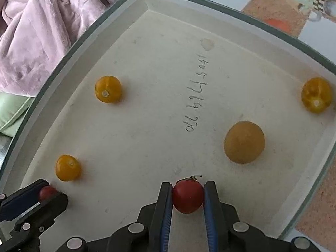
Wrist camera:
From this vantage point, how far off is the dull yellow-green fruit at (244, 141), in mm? 112 millimeters
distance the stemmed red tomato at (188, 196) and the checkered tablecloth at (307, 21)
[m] 0.198 meters
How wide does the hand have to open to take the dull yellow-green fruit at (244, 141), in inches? 0.9 inches
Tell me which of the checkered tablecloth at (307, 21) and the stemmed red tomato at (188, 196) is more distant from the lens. The checkered tablecloth
